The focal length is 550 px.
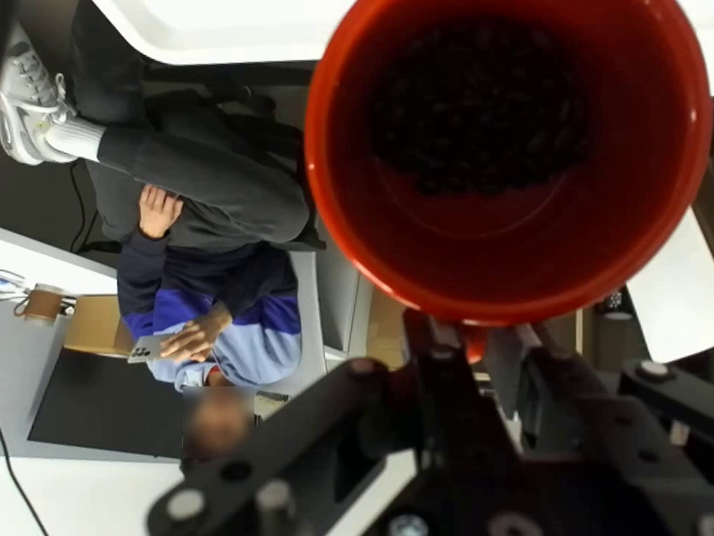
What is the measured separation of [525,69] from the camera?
16.7cm

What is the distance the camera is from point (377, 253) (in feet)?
0.454

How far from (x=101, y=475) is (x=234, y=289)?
1359mm

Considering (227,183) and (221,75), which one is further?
(221,75)

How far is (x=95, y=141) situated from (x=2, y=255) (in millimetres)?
529

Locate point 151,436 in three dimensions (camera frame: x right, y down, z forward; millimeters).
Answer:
(-788, 647, 2101)

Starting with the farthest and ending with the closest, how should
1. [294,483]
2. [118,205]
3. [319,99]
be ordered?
[118,205] > [319,99] > [294,483]

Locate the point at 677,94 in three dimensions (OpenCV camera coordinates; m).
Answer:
(0.072, -0.039, 0.122)

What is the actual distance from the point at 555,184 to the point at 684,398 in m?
0.085

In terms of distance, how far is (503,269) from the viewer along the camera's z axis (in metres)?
0.159

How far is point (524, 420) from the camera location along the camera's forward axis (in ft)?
0.447

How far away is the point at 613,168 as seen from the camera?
0.510 ft

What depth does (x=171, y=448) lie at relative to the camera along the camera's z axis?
2.146 m

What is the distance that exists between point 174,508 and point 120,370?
84.90 inches

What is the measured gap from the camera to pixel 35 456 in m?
1.960

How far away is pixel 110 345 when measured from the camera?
1573mm

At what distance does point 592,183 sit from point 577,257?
3.0 cm

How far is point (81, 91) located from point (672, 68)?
3.154 ft

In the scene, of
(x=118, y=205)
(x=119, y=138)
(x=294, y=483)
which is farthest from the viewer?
(x=118, y=205)

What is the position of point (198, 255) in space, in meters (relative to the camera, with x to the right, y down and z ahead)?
(-0.384, -0.030, 1.324)

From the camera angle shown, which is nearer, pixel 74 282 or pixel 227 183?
pixel 227 183

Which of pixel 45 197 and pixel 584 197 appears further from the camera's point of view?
pixel 45 197

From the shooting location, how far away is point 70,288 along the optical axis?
153.6cm
